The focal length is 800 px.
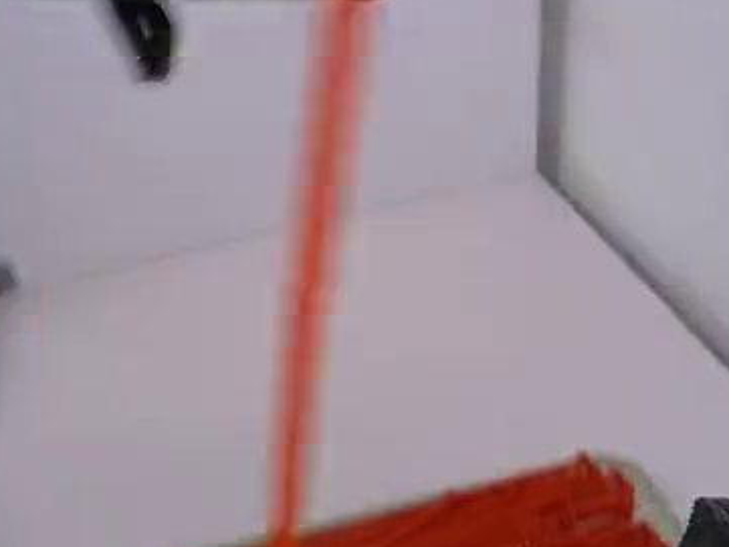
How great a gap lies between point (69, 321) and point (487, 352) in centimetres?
42.5

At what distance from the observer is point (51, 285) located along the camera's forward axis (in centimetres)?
85.9

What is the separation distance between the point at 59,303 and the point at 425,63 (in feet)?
1.545

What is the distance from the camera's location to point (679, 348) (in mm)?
710

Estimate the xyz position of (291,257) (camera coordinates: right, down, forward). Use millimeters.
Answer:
(-81, -18, 871)

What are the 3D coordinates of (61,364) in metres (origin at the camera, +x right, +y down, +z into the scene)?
(-0.295, 0.089, 0.752)

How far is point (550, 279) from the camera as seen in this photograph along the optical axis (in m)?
0.803

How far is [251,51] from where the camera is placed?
0.793m

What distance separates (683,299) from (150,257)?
1.827ft

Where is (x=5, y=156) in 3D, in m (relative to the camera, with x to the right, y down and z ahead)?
(-0.368, -0.120, 0.781)

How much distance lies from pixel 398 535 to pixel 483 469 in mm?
92

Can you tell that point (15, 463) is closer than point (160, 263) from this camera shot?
Yes

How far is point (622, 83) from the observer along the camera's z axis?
30.98 inches

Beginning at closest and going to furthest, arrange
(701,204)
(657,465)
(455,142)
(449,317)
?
(657,465)
(701,204)
(449,317)
(455,142)

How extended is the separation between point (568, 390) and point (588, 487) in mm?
108

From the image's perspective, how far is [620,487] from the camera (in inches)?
23.11

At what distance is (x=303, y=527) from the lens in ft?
1.911

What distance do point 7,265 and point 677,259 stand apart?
691 mm

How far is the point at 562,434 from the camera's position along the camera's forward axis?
0.639m

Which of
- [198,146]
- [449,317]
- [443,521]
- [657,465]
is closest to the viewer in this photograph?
[443,521]

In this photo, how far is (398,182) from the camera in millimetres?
923

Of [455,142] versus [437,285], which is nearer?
[437,285]

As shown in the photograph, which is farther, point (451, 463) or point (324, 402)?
point (324, 402)
